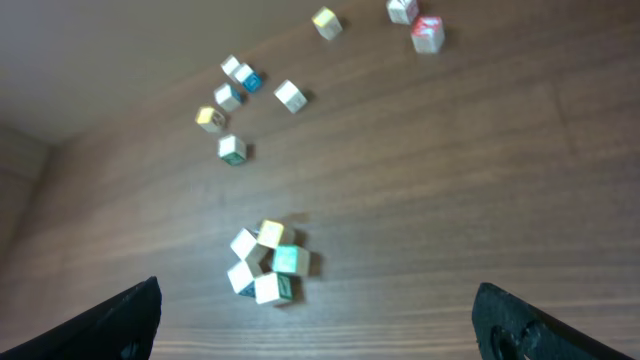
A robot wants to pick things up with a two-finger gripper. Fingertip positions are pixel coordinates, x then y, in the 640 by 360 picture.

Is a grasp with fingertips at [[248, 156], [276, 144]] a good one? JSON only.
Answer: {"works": false, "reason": "misses"}

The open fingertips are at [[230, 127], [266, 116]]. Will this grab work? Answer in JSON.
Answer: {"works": false, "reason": "misses"}

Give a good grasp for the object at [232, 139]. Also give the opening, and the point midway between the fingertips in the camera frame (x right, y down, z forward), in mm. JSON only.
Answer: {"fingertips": [[219, 162], [256, 145]], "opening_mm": 73, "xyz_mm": [-126, -40, 515]}

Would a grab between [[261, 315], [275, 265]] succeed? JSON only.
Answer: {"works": true}

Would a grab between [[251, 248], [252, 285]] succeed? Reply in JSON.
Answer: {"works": false, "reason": "too_narrow"}

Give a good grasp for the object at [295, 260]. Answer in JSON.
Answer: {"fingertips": [[270, 264], [303, 309]]}

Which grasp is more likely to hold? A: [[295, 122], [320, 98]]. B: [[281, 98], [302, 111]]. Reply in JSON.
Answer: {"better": "B", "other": "misses"}

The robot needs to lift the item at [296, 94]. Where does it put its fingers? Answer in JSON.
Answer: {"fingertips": [[282, 112], [306, 89]]}

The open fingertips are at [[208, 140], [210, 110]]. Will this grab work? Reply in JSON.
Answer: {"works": true}

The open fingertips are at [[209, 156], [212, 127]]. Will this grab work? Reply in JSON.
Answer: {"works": false, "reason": "finger_hits_object"}

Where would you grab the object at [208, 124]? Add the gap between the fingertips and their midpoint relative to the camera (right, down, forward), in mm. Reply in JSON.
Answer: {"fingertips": [[217, 134], [218, 108]], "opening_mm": 61, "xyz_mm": [-175, -104, 575]}

